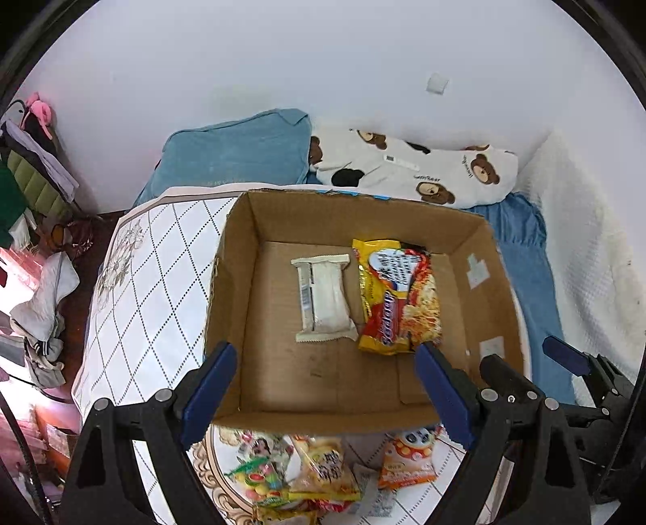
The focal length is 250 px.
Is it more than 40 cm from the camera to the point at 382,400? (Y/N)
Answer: N
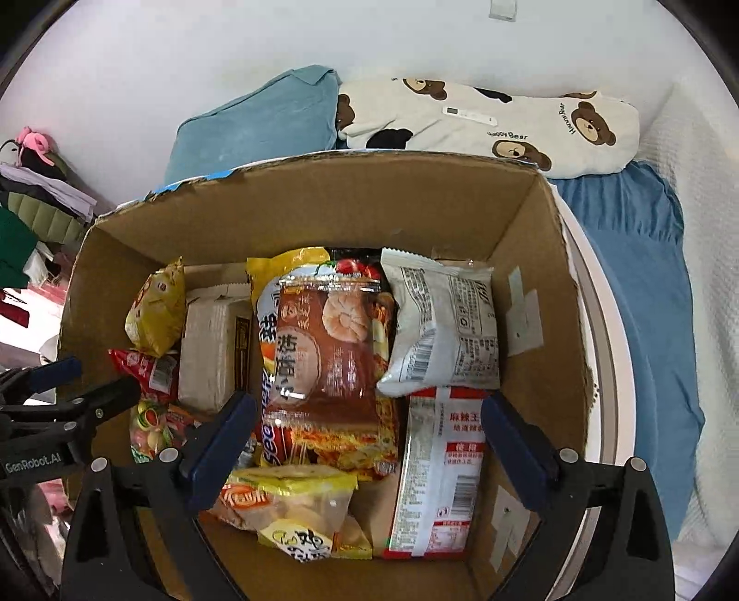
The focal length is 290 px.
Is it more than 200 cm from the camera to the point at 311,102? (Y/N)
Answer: N
